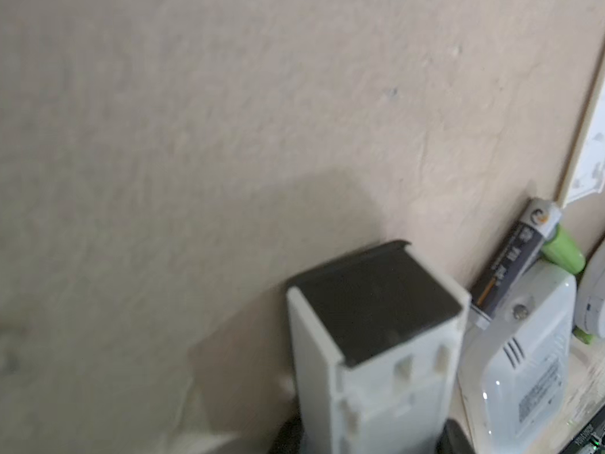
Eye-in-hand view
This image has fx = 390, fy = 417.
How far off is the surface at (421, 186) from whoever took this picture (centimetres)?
It's about 8.4 centimetres away.
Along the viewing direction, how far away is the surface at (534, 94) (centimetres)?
I'd say 9.2 centimetres.
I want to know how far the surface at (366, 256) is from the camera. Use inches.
I'd estimate 3.1 inches.
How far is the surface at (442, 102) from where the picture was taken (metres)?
0.076 metres.
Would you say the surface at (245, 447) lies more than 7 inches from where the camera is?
no
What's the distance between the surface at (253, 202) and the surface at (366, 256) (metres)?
About 0.027 metres, straight-line.
